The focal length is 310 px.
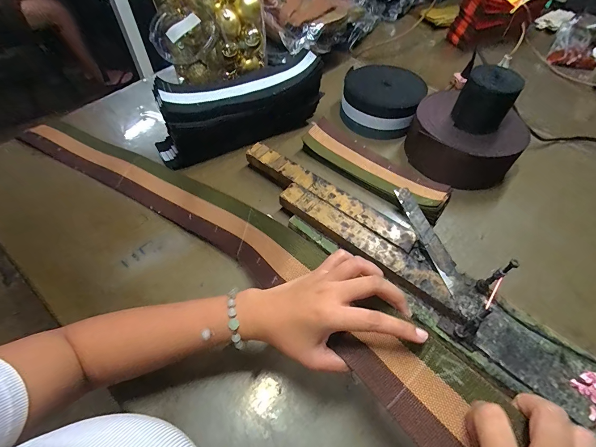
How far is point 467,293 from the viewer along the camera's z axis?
398 mm

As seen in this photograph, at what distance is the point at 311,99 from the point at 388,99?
16.2cm

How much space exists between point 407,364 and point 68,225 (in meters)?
0.634

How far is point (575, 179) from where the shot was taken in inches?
22.11

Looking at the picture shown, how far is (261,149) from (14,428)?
45.8cm

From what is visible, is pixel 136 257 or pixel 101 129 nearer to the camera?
pixel 136 257

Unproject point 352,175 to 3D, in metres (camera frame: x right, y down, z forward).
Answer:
(0.102, -0.089, 0.570)

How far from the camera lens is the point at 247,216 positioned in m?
0.436

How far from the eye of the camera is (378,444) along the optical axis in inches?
13.21

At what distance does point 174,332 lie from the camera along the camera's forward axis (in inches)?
11.72

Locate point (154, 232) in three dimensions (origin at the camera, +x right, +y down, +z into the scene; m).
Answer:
(-0.236, 0.015, 0.504)

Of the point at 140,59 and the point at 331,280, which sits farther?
the point at 140,59

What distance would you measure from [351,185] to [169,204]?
12.81 inches

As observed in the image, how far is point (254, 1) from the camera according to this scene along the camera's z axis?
1.764ft

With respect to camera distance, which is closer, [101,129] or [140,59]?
[101,129]

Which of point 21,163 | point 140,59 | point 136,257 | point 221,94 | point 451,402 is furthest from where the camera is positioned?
point 140,59

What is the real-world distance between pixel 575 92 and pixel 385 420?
1.027 m

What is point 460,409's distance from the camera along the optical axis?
0.242 metres

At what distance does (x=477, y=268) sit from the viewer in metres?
0.467

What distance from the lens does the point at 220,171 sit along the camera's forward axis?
56.7cm

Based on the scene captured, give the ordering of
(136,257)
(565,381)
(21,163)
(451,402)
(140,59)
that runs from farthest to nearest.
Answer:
1. (140,59)
2. (21,163)
3. (136,257)
4. (565,381)
5. (451,402)

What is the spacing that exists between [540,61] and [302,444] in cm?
114.8

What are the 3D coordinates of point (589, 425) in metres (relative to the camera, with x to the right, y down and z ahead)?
(0.325, 0.224, 0.342)
